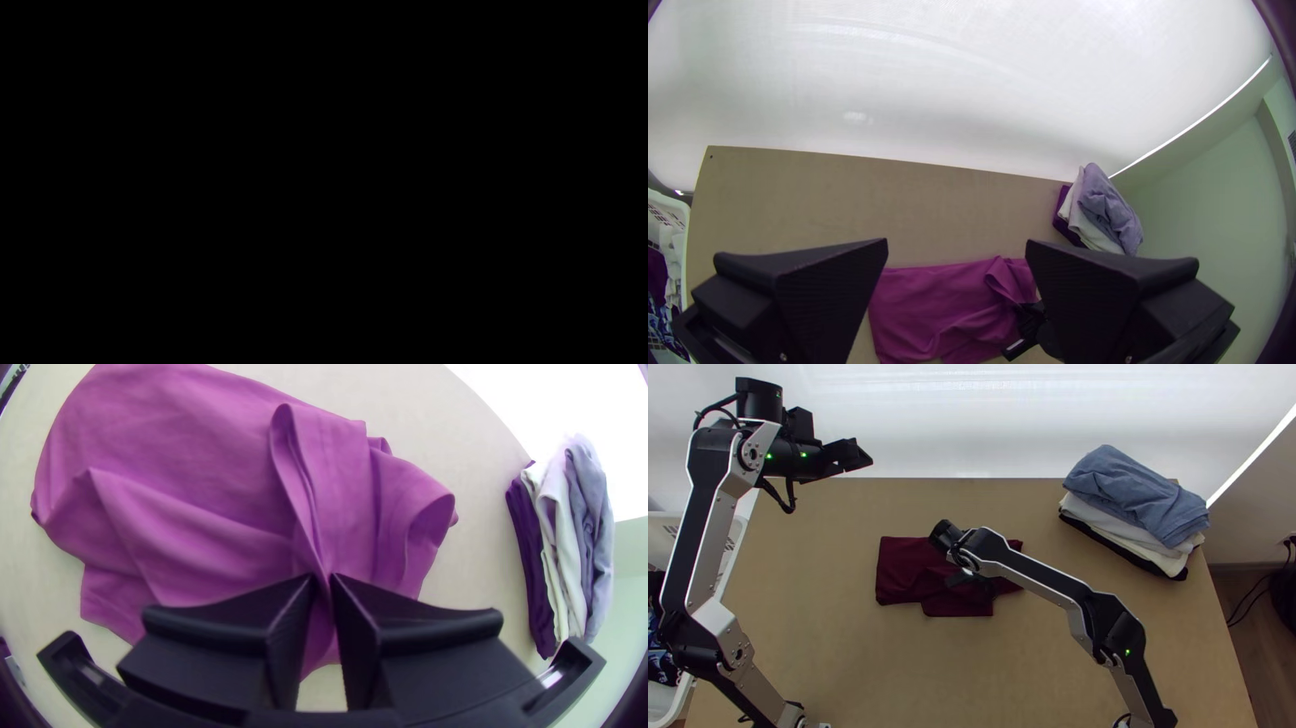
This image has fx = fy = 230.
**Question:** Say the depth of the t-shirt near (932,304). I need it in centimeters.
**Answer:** Approx. 35.5cm.

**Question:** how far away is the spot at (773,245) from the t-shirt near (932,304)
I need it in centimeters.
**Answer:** Approx. 28.6cm.

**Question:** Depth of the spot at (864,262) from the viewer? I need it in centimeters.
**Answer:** Approx. 8.4cm.

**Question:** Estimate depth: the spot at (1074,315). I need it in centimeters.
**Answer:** Approx. 6.5cm.

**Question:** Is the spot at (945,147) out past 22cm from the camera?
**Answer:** Yes.

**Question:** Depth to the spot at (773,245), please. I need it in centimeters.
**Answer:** Approx. 28.8cm.

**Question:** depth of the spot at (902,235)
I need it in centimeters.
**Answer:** Approx. 40.4cm.

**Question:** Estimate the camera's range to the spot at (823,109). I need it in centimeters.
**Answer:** Approx. 36.4cm.

